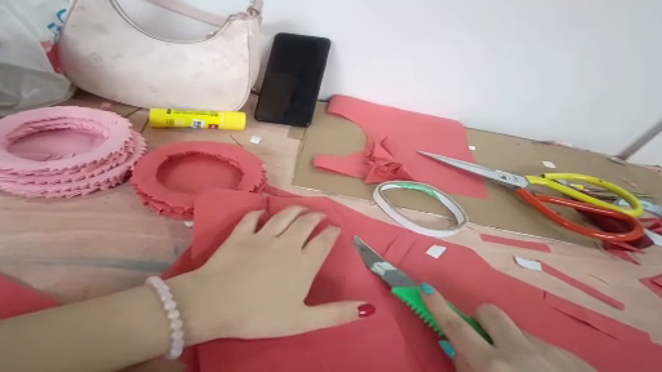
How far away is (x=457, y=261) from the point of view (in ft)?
1.305

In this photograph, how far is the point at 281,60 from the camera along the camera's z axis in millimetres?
502

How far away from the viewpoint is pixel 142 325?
22.6 cm

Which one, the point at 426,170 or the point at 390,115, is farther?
the point at 390,115

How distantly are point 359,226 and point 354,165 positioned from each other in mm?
105

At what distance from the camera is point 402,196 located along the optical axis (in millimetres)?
449

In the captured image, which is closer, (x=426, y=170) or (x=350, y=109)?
(x=426, y=170)

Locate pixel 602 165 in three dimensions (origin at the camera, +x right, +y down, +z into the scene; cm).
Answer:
(38.1, -4.4, 62.8)

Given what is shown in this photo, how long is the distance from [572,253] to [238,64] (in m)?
0.438

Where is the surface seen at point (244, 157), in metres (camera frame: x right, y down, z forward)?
(-0.093, -0.040, 0.421)

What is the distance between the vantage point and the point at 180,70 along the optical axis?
44.2 centimetres

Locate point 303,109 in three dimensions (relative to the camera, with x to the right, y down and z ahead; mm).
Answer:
(-36, -135, 520)

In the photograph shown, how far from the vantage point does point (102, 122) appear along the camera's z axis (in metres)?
0.397

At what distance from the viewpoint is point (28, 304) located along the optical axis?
26.7 cm

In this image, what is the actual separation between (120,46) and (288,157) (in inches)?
10.27

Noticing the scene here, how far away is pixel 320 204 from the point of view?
16.22 inches

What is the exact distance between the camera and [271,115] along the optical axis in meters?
0.524

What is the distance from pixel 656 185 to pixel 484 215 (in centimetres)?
32.4

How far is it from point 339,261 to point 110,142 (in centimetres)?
25.8

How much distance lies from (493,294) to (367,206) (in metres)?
0.141
